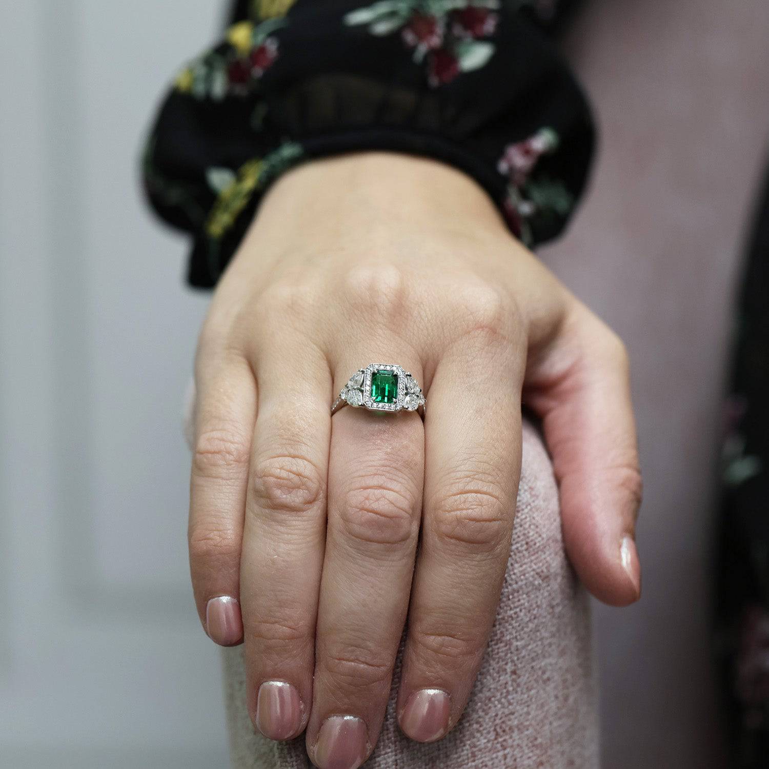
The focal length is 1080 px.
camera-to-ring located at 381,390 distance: 22.7 cm
